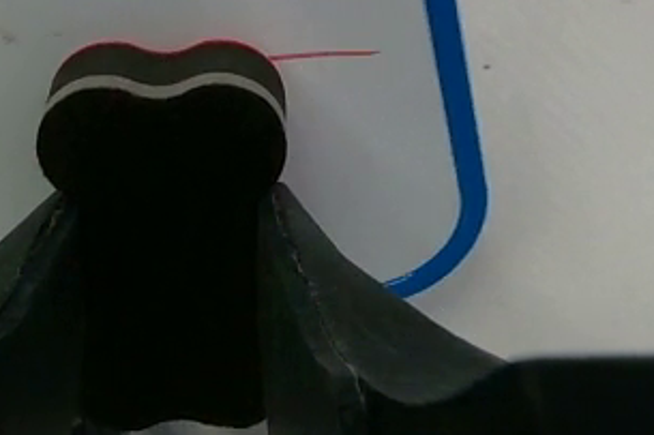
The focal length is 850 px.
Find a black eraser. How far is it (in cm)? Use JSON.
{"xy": [161, 121], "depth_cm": 13.1}
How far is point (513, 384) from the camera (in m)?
0.038
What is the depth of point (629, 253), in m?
0.190
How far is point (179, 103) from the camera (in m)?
0.130
